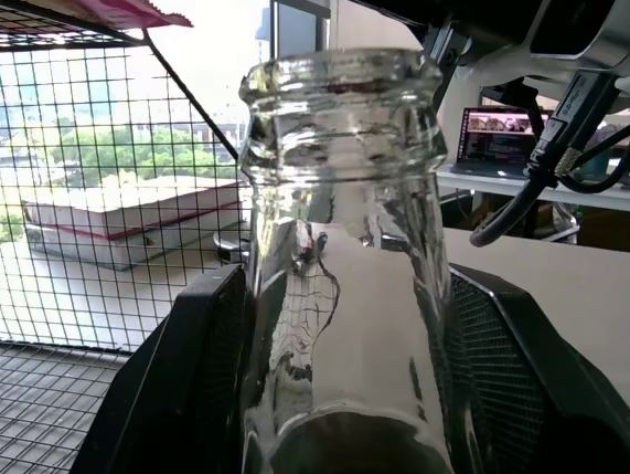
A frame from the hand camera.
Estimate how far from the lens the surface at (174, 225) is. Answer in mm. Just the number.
531
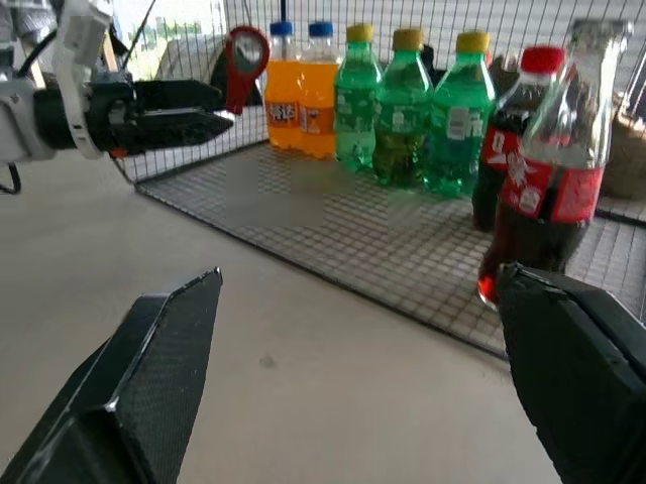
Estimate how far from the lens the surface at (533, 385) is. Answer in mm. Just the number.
82
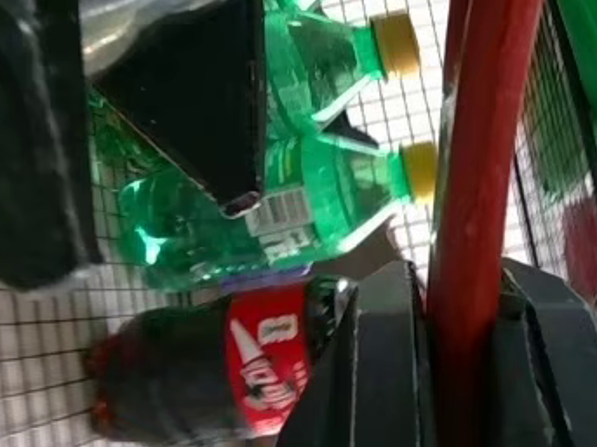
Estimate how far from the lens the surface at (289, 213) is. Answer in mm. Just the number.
313
